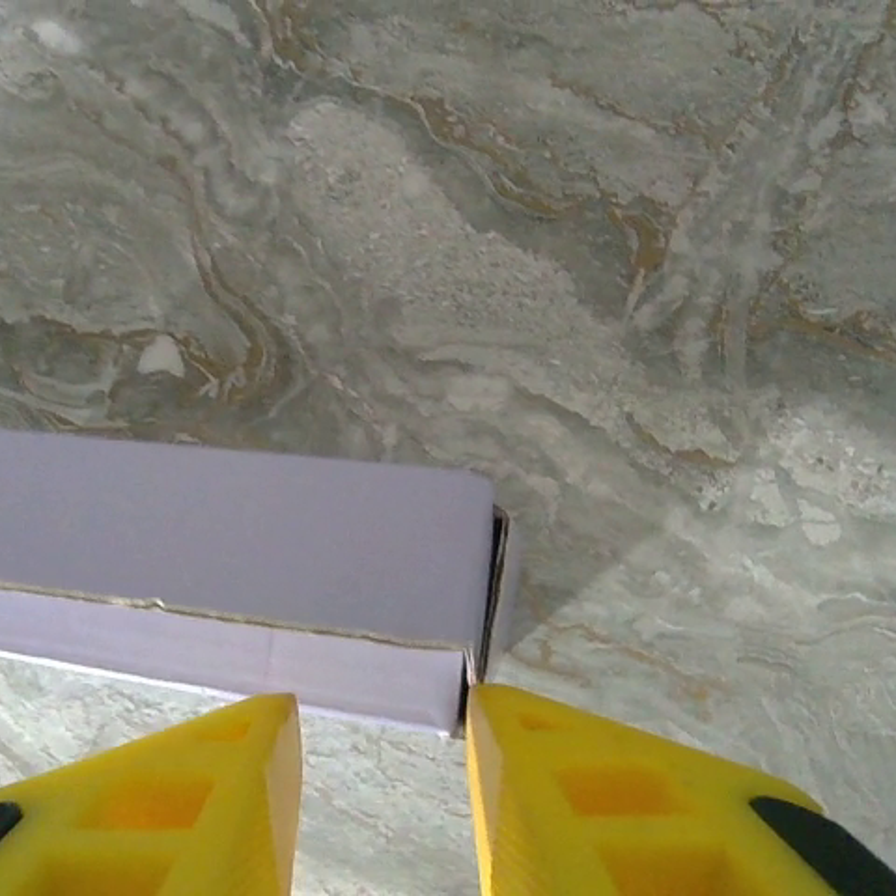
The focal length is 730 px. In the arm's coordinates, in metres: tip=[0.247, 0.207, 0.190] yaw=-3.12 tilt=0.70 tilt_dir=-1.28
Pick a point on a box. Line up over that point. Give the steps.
Box: pixel (342, 583)
Where the gripper would land: (492, 656)
Gap right in the picture ≈ -0.013 m
Gap up in the picture ≈ 0.019 m
Picture right, in the arm's axes = (cos(yaw), sin(yaw)) = (cos(-3.12), sin(-3.12)) = (-1.000, -0.022)
Picture up, in the arm's axes = (-sin(yaw), cos(yaw)) = (0.022, -1.000)
Move = gap right × picture right + gap up × picture up = -0.013 × (-1.000, -0.022) + 0.019 × (0.022, -1.000) = (0.013, -0.019) m
Target = tip + move = (0.247, 0.207) + (0.013, -0.019) = (0.260, 0.188) m
Distance to move = √(0.013² + (-0.019)²) = 0.023 m
Lined up before the move (within 0.02 m)? 0.023 ≥ 0.02, so no
